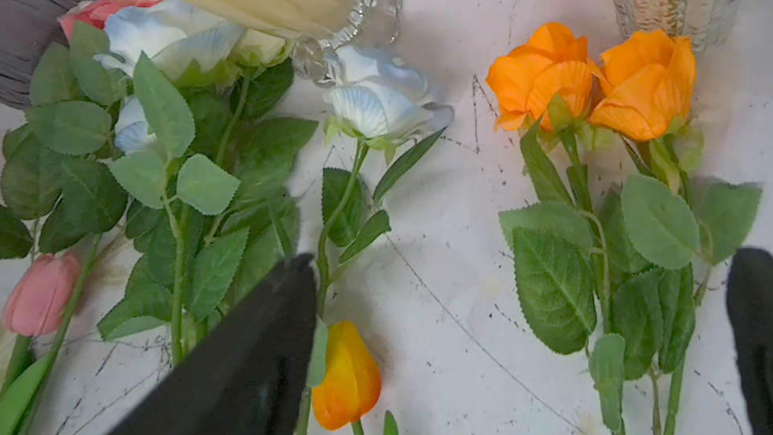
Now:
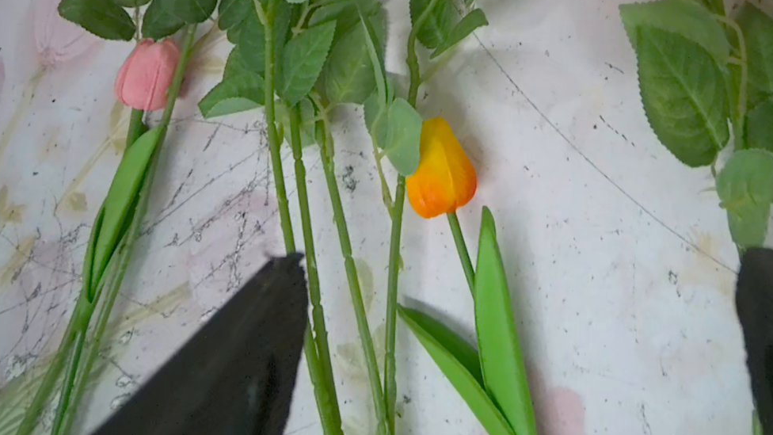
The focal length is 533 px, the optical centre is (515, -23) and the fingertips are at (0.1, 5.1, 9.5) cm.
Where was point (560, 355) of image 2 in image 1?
out of view
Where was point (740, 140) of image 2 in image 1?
[607, 322]
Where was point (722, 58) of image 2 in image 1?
[586, 248]
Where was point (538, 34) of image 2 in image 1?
[440, 226]
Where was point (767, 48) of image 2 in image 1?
[626, 232]
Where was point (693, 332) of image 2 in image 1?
out of view
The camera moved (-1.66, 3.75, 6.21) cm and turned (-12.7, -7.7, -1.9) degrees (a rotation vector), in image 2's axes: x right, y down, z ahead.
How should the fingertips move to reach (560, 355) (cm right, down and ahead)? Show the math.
Same point in image 1: out of view, so can't triangulate
Estimated depth ≈ 24.8 cm
Right of the camera ≈ 2.1 cm
Down from the camera ≈ 16.4 cm
Offset = (right, down, depth) - fingertips = (2.1, 16.4, 24.8) - (0.1, 5.1, 9.5) = (2.0, 11.3, 15.3) cm
If I closed now, would that point be between the fingertips? no
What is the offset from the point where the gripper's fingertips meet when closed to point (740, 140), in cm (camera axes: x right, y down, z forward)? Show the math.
Same point in image 1: (607, 322)
Lens distortion: small
With the camera's turn undone = (607, 322) rotated by (12.7, 7.7, 1.9) degrees = (660, 184)
Disparity in x = 660 - 740 = -80 px
Pixels from centre = 660 - 515 = 145 px
Depth = (focal length × move right - pixels from centre × move ahead) / disparity = (533 × (-1.66) - 145 × 6.21) / (-80) = (-884.78 - 900.45) / (-80) = -1785.23 / (-80) = 22.3 cm
Right of the camera ≈ 9.4 cm
Down from the camera ≈ 6.4 cm
Offset = (right, down, depth) - fingertips = (9.4, 6.4, 22.3) - (0.1, 5.1, 9.5) = (9.3, 1.3, 12.8) cm
If I closed now, would that point be between the fingertips? no
